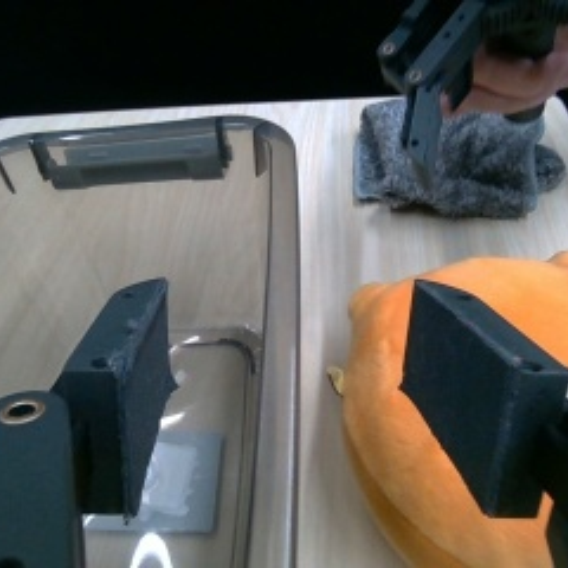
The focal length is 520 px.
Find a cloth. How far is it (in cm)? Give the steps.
Pixel: (495, 169)
Edges: (359, 149), (563, 177)
Apparent size = √((563 − 359)² + (177 − 149)²) = 206 px
Real size ≈ 15.3 cm
Depth = focal length × real size / apparent size = 520 × 15.3 / 206 = 38.6 cm
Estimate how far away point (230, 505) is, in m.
0.241
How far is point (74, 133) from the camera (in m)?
0.255
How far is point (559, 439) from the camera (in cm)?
6.8
